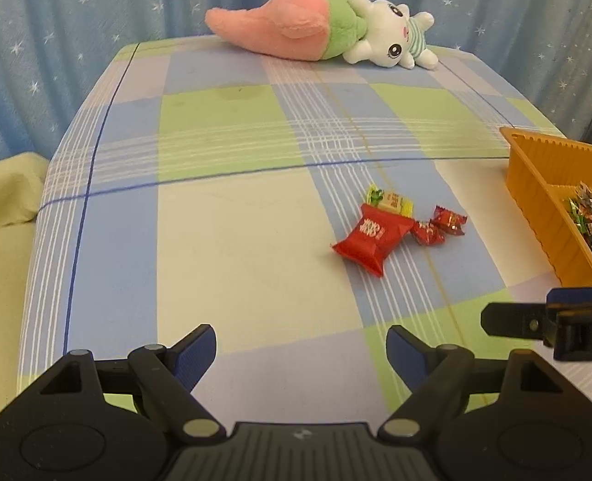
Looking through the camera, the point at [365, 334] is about 0.24 m away.
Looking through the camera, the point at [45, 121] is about 0.64 m away.
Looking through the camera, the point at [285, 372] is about 0.22 m away.
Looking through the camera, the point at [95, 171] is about 0.31 m away.
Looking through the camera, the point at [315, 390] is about 0.21 m away.
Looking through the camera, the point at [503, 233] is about 0.31 m away.
